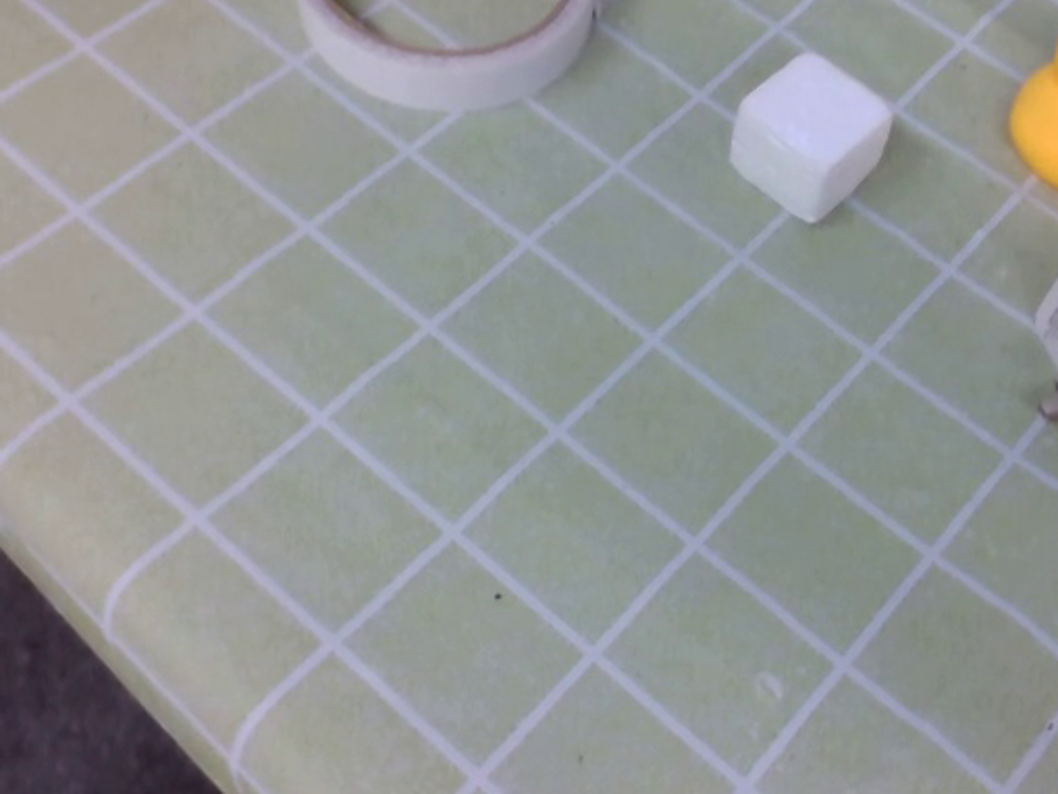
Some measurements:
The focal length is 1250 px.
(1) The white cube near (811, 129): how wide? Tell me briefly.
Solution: About 0.043 meters, judging by the image.
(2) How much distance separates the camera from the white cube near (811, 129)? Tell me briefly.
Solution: About 0.373 meters from the camera.
